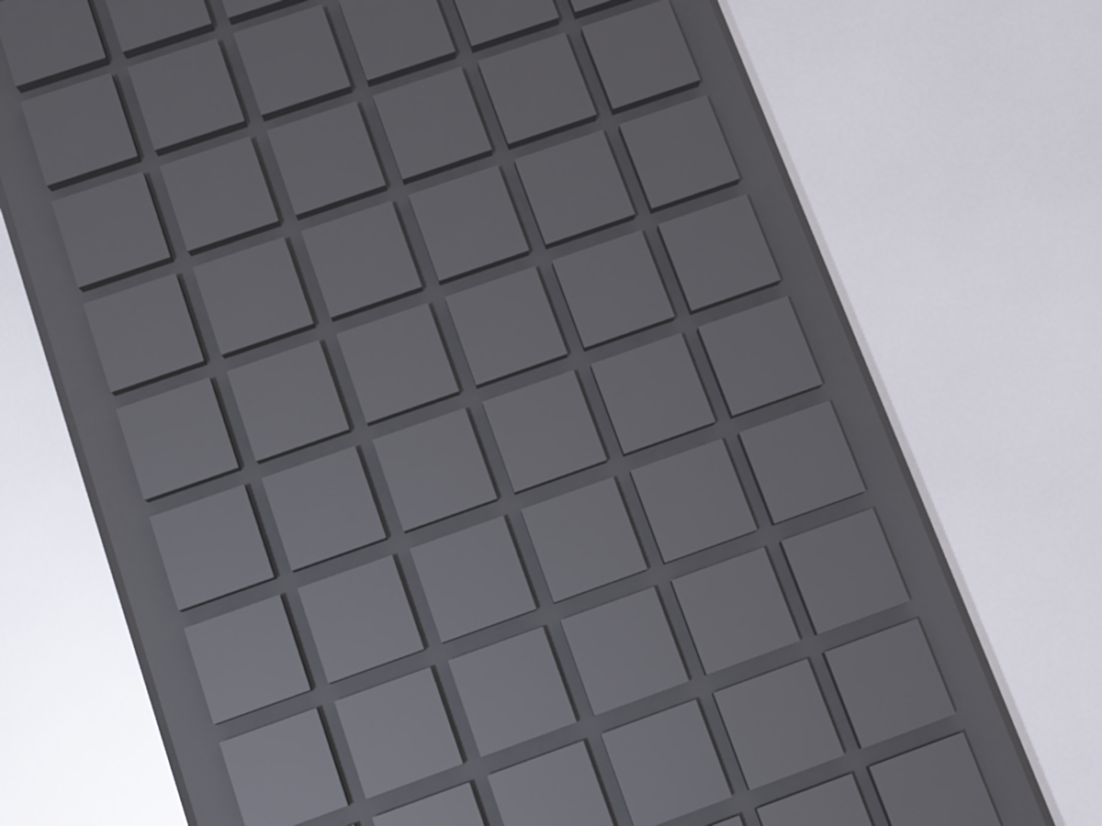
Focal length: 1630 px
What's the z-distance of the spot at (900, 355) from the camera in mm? 288
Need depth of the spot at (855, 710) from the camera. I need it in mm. 258
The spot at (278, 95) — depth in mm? 278
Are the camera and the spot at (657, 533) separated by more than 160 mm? Yes
